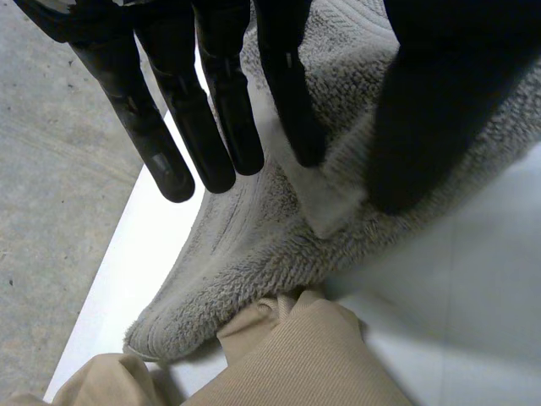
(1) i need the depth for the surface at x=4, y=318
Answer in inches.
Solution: 17.8 inches.
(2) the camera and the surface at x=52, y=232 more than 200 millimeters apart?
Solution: Yes.
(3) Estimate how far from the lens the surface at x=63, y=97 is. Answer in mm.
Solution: 526 millimeters.
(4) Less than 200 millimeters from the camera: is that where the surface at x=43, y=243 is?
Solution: No.
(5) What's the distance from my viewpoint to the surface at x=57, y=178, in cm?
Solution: 50.8 centimeters.
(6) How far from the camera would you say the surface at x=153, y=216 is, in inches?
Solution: 15.3 inches.
